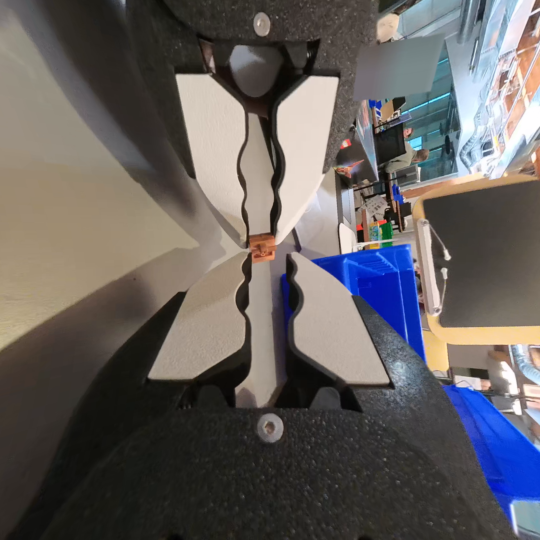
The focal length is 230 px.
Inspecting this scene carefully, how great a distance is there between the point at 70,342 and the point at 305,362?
10.3cm

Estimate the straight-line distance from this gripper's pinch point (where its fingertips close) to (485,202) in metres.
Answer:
0.580

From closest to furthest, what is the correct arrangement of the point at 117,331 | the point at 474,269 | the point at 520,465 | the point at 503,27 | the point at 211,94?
the point at 211,94 < the point at 117,331 < the point at 520,465 < the point at 474,269 < the point at 503,27

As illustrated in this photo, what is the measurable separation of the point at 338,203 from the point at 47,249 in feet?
1.714

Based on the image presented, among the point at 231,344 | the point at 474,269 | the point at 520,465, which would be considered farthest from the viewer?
the point at 474,269

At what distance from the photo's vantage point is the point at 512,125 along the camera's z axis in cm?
443.5

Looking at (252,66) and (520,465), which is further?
(520,465)

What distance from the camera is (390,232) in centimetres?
194.6

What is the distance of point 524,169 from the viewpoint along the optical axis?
446.0cm

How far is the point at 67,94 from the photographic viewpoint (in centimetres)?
10.9

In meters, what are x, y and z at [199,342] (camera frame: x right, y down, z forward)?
(-0.023, 0.023, 0.073)

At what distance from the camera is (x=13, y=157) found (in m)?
0.091

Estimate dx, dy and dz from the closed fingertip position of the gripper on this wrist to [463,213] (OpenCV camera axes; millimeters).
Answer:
(417, -113, 343)

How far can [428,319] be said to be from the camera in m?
0.500

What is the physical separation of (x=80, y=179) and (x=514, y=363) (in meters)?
7.113

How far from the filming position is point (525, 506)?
2.162 meters

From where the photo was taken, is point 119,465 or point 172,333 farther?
point 172,333

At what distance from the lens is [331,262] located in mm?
210

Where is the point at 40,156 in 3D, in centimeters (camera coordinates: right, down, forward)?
(-9.9, -4.9, 9.8)

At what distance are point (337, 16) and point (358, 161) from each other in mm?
459

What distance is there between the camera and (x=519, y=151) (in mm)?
3654

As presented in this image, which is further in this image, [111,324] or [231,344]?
[111,324]

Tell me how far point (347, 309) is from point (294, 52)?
0.103 metres

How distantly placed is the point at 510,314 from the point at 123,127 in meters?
0.674

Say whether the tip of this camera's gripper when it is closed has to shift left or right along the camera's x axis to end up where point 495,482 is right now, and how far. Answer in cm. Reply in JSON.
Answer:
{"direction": "right", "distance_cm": 21.2}

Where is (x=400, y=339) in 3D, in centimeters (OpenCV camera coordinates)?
(4.4, 2.3, 7.7)

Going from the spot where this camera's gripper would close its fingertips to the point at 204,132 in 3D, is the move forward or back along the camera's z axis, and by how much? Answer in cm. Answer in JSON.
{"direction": "back", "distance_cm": 4.3}
